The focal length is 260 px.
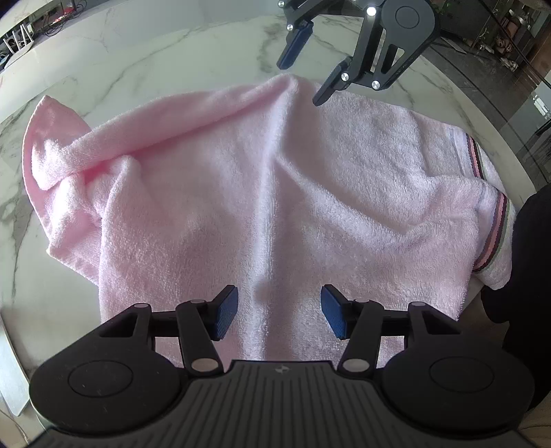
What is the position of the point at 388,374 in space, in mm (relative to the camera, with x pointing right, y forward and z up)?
(27, 53, -36)

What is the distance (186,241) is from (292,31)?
0.213 m

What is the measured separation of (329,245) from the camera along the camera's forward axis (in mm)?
204

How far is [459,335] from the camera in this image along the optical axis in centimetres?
6.3

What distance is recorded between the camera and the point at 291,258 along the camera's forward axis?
196mm

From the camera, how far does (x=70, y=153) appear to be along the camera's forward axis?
0.149m

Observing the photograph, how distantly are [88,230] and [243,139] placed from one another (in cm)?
15.8

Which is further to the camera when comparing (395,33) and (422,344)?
(395,33)

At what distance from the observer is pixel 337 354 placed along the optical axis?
0.170 meters

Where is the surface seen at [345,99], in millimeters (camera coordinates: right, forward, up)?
(75, 260, 148)

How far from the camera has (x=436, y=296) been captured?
18.2 centimetres

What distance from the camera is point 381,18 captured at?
137 mm

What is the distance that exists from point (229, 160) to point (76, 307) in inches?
7.27

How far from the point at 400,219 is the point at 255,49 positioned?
1.012ft

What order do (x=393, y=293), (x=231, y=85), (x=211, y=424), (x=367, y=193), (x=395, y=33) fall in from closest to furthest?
(x=211, y=424)
(x=395, y=33)
(x=393, y=293)
(x=367, y=193)
(x=231, y=85)

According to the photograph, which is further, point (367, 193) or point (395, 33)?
point (367, 193)

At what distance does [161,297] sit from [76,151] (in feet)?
0.445

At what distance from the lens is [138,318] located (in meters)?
0.080

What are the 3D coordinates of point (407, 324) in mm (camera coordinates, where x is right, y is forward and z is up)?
(48, 84, -36)

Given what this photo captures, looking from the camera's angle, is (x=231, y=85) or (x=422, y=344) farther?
(x=231, y=85)

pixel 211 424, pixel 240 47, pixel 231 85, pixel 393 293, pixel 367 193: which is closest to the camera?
pixel 211 424

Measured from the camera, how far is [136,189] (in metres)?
0.175

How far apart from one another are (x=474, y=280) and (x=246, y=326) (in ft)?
0.756
